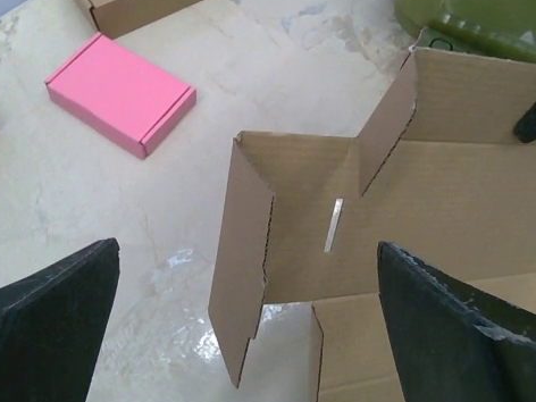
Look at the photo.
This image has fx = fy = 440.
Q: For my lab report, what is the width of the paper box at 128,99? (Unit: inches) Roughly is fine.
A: 3 in
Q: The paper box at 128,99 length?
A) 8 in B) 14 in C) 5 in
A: C)
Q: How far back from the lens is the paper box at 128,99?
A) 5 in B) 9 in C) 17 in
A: C)
